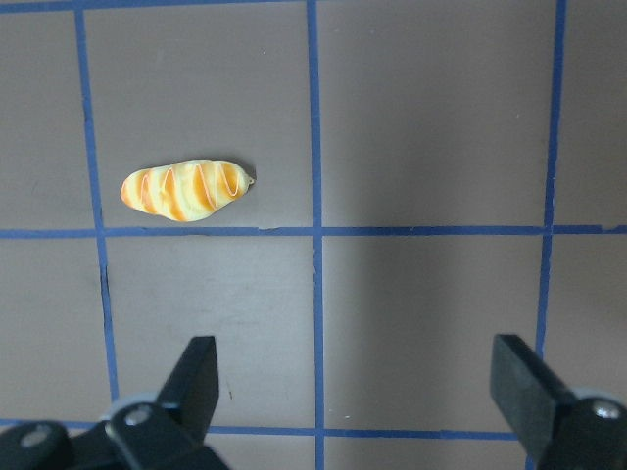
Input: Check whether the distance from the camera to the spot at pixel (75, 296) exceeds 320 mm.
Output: yes
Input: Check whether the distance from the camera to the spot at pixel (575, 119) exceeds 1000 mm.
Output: no
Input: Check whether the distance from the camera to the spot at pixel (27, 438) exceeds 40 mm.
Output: yes
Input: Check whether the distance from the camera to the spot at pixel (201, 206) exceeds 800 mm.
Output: no
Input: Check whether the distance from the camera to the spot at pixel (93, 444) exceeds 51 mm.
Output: yes
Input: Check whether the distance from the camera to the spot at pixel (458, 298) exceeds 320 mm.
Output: yes
